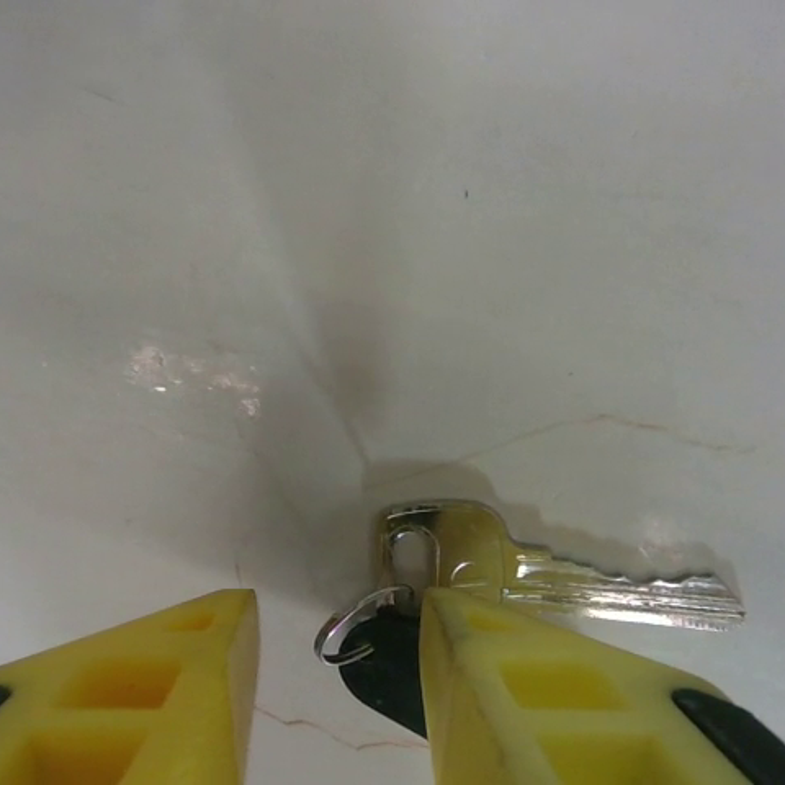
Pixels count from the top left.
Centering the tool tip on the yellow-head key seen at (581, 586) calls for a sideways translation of 3.6 centimetres right.
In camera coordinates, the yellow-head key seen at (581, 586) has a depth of 9.7 centimetres.
